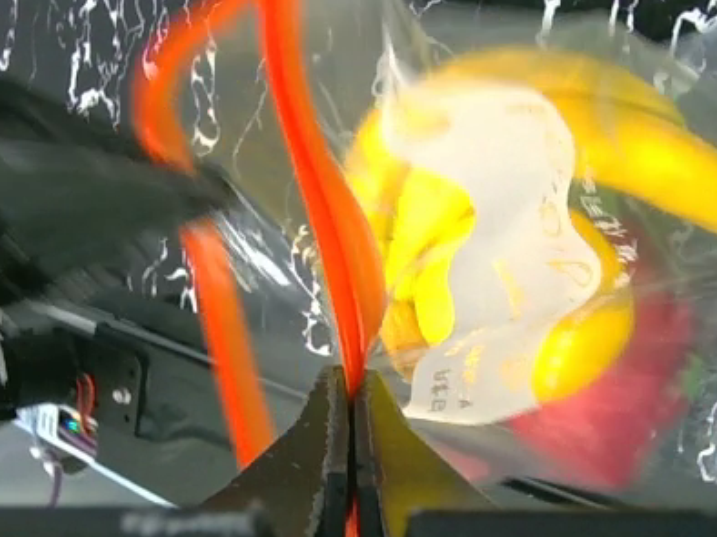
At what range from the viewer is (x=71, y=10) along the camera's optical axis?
2.030 ft

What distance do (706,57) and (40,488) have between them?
65.0 centimetres

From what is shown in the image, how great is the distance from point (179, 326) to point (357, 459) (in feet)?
1.599

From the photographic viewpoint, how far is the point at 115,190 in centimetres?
21.5

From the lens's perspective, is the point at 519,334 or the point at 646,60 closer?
the point at 519,334

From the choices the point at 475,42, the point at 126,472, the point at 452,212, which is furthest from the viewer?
the point at 126,472

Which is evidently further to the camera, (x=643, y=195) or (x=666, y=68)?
(x=666, y=68)

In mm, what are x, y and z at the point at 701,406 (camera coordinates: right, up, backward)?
(176, -71, -362)

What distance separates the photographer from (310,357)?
19.35 inches

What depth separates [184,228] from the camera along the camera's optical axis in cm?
23.1

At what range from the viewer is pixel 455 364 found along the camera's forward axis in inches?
10.27

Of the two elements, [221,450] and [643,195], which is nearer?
[643,195]

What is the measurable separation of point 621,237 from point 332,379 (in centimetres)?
17.0

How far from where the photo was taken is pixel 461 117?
0.252m

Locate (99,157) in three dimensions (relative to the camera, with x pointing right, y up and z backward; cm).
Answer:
(-7.7, 3.3, -21.3)

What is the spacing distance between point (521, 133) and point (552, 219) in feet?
0.107

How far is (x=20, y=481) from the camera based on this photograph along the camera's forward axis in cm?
68.6

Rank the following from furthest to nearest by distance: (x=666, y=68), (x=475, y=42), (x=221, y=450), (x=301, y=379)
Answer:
(x=221, y=450) > (x=301, y=379) > (x=475, y=42) > (x=666, y=68)

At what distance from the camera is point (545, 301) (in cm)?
26.0

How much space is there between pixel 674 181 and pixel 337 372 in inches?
7.28

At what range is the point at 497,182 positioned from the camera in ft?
0.839

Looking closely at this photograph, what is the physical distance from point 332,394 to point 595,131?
0.594 feet

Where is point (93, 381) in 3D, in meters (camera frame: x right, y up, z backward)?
(-0.230, -0.098, -0.616)
